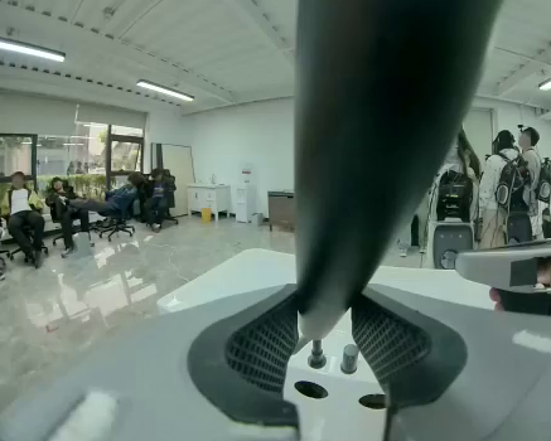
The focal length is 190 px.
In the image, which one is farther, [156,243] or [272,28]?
[156,243]

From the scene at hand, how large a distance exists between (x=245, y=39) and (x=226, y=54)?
502mm

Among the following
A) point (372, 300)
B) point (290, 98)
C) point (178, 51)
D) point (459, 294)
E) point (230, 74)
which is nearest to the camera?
point (372, 300)

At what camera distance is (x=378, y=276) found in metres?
0.982

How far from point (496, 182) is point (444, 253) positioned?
2.417 feet

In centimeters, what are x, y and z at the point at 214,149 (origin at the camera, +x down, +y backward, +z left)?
(-165.8, -443.5, 149.9)

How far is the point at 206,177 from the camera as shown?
15.404 feet

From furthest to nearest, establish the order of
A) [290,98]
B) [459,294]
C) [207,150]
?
[207,150] → [290,98] → [459,294]

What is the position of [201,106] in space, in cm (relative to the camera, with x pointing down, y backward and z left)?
(-272.2, -425.3, 196.3)

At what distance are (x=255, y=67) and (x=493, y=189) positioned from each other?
358.1cm

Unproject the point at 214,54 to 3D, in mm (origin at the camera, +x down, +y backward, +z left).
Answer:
(-2372, -2247, 1039)

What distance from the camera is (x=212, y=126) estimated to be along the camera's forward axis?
4.366 metres

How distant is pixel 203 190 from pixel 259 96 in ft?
7.933

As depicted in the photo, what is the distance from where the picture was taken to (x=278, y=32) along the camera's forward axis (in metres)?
1.693

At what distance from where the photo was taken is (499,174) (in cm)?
78.9

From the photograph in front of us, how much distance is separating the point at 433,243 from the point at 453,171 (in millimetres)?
514

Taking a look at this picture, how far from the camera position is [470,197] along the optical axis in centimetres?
83.7

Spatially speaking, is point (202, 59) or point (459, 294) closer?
point (459, 294)

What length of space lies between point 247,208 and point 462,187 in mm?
3678

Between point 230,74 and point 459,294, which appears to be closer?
point 459,294

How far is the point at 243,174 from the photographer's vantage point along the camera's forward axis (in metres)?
4.043

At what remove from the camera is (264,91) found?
11.426ft

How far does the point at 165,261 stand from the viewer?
95.26 inches
